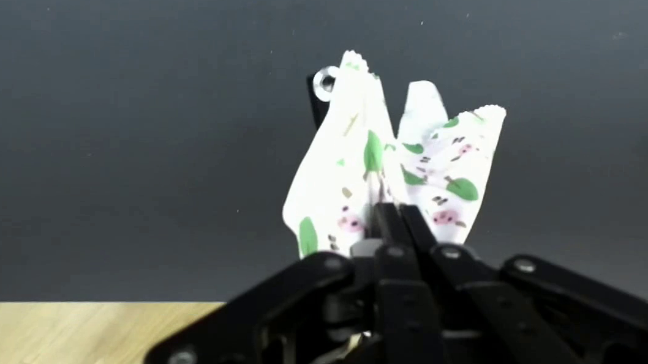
**Question:** Estimate the extra distance from the camera to the spot at x=62, y=80 compared with the spot at x=277, y=314. Tell me briefly.
**Answer:** Approximately 35.0 cm.

